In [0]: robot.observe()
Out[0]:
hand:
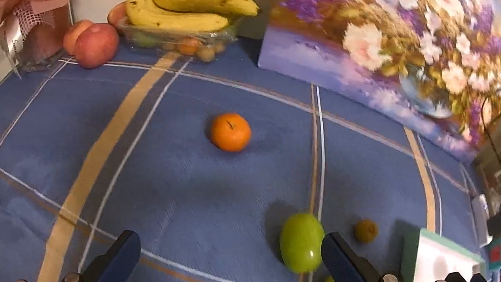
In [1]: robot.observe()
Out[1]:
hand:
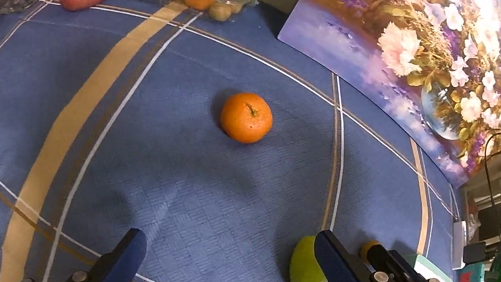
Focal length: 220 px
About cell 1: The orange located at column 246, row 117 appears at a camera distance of 15.0 centimetres.
